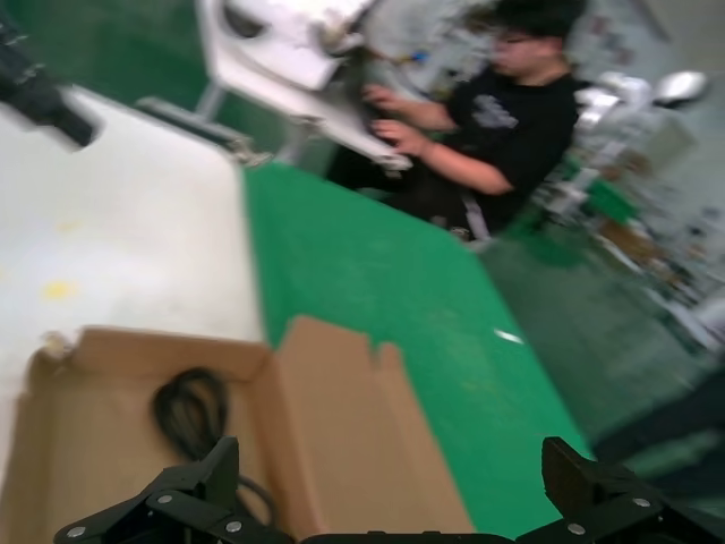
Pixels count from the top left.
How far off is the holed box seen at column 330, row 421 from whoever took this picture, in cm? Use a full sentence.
Along the camera's viewing axis, the holed box seen at column 330, row 421 is 44.8 centimetres out.
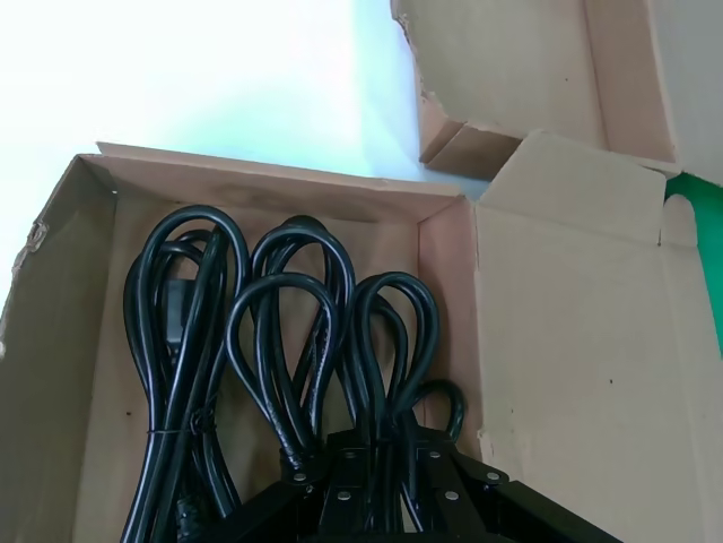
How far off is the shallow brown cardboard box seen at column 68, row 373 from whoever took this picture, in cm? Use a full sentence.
Along the camera's viewing axis, the shallow brown cardboard box seen at column 68, row 373 is 19.6 centimetres out.
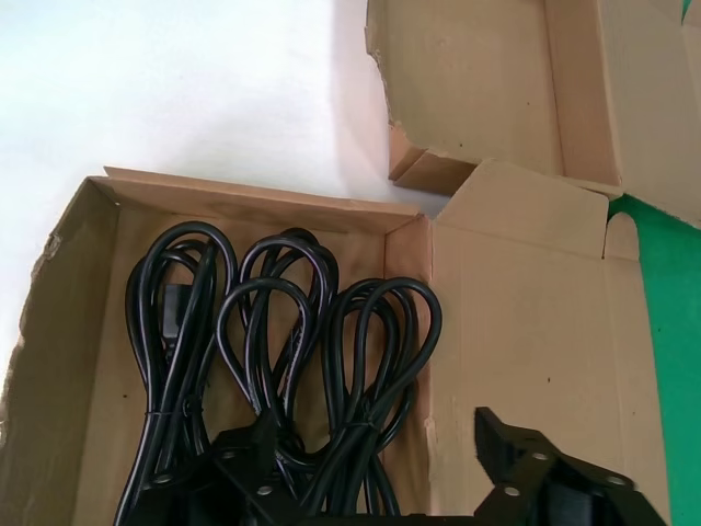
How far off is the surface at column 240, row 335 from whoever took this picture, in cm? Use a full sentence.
Along the camera's viewing axis, the surface at column 240, row 335 is 25.1 centimetres out.
